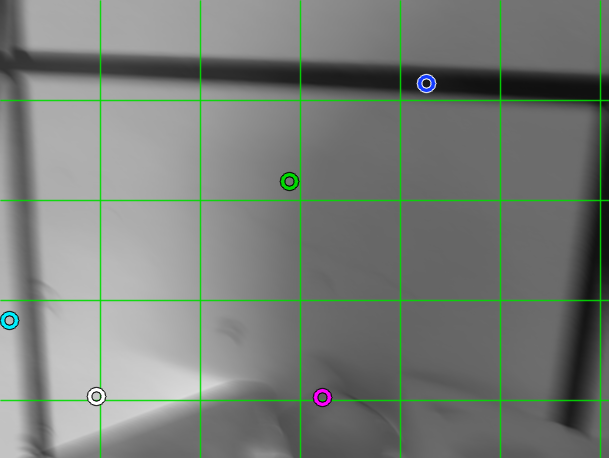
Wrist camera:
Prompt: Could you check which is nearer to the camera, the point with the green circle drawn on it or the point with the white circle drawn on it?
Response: point with the green circle drawn on it

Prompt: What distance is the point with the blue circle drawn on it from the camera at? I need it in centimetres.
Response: 8.1

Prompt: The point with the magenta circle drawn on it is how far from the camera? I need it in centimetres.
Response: 9.5

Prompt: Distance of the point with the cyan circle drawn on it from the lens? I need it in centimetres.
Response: 11.8

